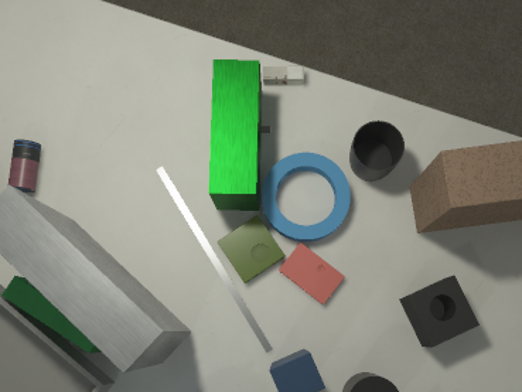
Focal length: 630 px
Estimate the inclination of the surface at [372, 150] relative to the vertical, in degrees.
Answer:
90°
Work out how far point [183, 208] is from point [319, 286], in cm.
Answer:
20.0 centimeters
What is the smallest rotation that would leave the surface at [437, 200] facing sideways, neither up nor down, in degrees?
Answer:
0°
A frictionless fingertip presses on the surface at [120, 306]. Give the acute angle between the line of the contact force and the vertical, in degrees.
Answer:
1°
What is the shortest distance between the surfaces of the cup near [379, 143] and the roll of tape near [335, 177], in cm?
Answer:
1.4 centimeters
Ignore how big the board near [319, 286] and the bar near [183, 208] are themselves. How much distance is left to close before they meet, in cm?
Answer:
5.7 centimeters
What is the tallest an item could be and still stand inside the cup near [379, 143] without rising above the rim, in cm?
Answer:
6.3 centimeters
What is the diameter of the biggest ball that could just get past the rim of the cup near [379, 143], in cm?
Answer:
5.9 centimeters
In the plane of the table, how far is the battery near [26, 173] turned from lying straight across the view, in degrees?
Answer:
85°
